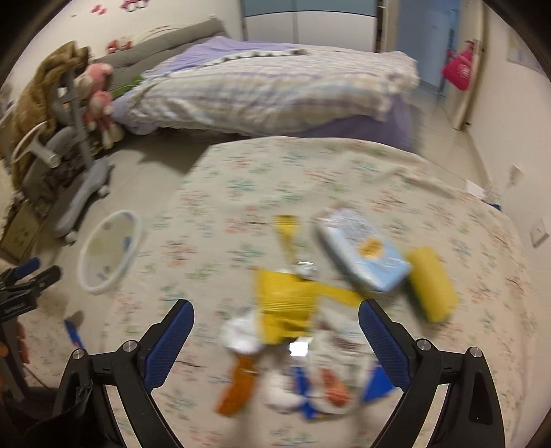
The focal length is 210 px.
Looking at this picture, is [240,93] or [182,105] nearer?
[240,93]

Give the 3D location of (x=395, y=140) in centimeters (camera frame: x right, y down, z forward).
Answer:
(25.4, -21.9, 36.5)

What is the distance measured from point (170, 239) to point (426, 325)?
360 millimetres

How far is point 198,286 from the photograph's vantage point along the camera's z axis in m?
0.240

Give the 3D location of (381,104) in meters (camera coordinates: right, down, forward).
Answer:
(0.198, -0.262, 0.306)

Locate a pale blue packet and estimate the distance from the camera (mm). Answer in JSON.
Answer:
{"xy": [365, 255], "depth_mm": 209}

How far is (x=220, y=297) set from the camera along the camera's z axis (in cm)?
23.1

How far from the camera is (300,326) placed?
0.174 meters

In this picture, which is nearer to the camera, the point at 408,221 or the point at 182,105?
the point at 408,221

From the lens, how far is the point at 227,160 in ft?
1.215

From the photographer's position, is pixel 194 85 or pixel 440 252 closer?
pixel 440 252

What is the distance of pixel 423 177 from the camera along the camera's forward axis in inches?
11.81

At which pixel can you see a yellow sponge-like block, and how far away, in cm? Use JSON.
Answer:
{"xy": [430, 286], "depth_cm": 17.8}

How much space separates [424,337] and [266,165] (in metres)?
0.347

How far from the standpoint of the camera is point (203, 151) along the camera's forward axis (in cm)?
95.9

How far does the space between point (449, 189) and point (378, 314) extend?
36.3cm

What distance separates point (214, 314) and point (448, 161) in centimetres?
147.6

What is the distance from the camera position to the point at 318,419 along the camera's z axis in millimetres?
152

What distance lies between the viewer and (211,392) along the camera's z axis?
0.568ft
